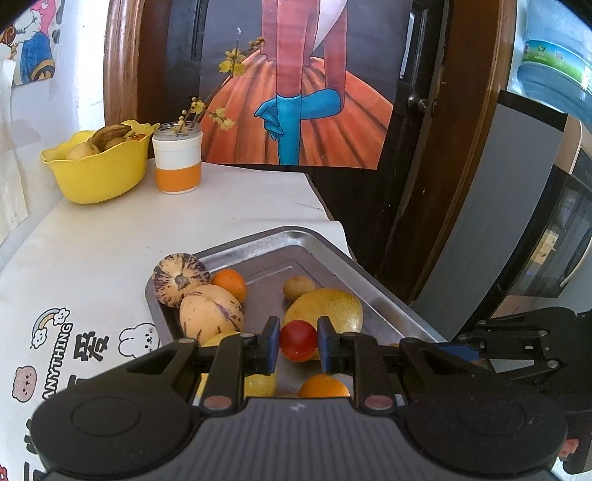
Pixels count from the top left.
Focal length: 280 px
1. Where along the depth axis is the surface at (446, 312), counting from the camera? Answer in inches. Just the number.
29.6
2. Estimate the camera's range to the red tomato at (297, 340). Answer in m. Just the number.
0.137
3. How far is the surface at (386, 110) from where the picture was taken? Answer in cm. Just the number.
76.5
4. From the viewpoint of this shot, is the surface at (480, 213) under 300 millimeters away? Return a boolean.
false
